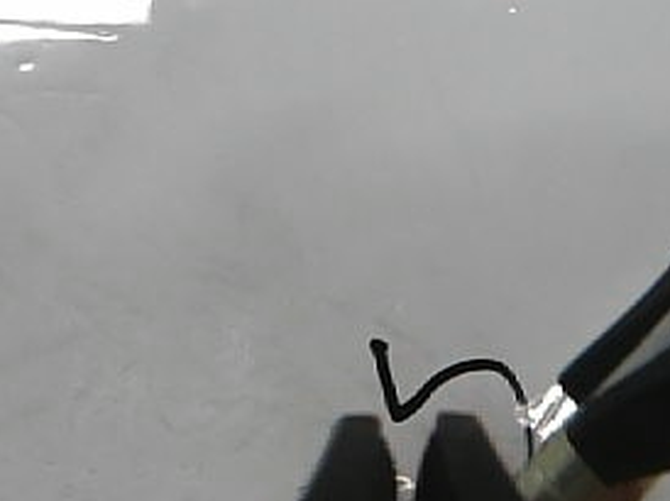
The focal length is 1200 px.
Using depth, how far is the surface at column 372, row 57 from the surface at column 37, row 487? 17.7 centimeters.
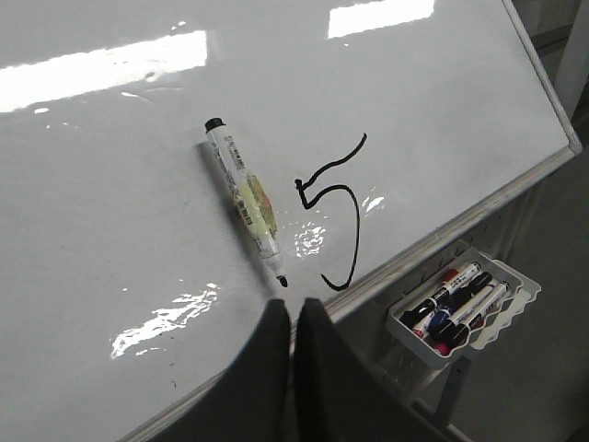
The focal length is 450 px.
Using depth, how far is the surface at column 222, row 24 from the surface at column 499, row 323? 49.4 centimeters.
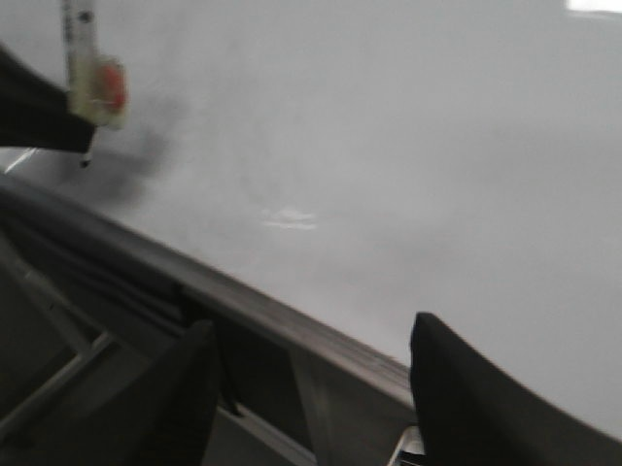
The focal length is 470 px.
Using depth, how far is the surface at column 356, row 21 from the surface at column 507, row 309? 18.3 centimeters.
